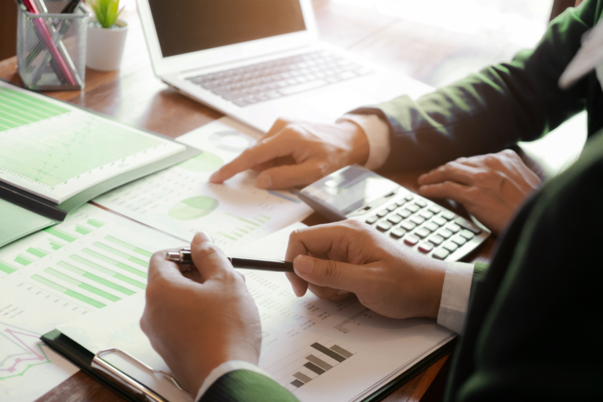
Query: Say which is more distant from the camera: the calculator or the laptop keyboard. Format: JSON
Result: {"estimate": "laptop keyboard"}
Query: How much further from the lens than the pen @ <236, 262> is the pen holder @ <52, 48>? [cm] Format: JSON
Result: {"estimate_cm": 26.3}
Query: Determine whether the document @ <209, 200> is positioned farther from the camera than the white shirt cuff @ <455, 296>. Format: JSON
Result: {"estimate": true}
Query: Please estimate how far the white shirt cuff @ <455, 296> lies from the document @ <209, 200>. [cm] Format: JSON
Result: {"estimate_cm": 27.6}
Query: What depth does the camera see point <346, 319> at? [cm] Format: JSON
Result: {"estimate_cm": 62.0}
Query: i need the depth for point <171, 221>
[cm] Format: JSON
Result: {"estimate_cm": 70.9}
